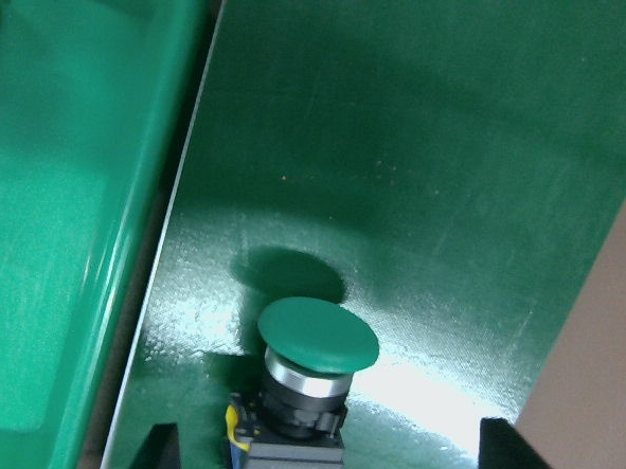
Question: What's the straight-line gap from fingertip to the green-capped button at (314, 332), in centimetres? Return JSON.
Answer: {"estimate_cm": 3}

